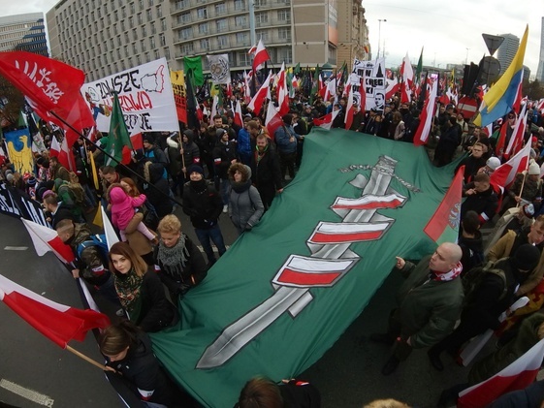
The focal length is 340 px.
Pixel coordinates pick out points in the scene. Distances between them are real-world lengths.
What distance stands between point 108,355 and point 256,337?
1237mm

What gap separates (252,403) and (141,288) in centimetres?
201

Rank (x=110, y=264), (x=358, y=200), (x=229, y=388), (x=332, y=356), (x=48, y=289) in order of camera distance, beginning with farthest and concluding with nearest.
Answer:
(x=48, y=289) > (x=358, y=200) > (x=332, y=356) > (x=110, y=264) > (x=229, y=388)

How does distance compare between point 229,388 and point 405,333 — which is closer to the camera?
point 229,388

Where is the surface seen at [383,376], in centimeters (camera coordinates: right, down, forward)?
(126, 194, 384)

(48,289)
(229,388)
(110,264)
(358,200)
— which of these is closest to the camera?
(229,388)

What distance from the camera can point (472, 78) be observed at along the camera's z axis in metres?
10.3

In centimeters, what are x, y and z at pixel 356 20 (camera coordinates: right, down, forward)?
(1776, -3839, 7155)

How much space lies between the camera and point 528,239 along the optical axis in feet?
12.6

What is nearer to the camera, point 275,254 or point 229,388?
point 229,388

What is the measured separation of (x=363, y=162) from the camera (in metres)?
6.42

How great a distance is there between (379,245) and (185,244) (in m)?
2.24

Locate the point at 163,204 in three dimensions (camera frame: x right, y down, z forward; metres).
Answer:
(-2.01, 0.02, 6.42)

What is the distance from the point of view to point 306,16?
52.8 meters

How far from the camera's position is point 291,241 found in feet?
14.2

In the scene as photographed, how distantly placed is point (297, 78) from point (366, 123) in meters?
12.2

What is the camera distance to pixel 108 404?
13.0ft

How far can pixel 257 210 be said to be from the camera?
5.08 m

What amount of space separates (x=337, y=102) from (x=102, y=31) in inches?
2909

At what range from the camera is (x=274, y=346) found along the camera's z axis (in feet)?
10.3

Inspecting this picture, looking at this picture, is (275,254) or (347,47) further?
(347,47)

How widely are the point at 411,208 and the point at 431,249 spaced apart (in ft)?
3.43

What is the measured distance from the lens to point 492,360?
3.15 metres
